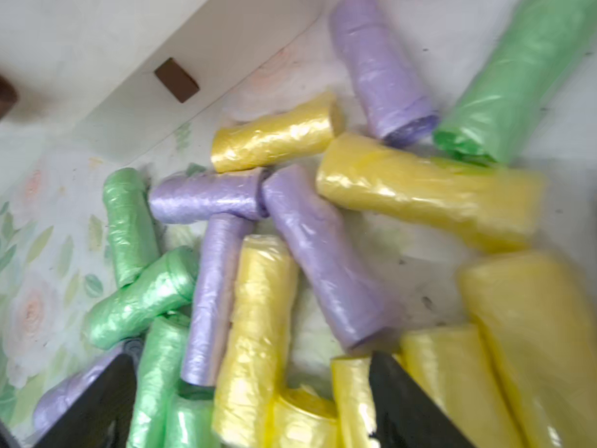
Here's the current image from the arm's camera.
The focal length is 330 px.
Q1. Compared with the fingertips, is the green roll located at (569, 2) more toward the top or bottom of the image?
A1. The green roll located at (569, 2) is nearer the top of the image than the fingertips.

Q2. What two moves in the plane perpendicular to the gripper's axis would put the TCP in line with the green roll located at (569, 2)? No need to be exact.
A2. It's 15 cm to the right and 9 cm up.

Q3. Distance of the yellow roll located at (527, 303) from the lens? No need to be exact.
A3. 14 cm from the camera.

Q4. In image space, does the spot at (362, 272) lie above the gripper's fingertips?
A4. Yes.

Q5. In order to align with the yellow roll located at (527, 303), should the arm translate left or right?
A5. From what I can see, right.

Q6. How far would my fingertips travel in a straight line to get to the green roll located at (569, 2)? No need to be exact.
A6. approx 21 cm

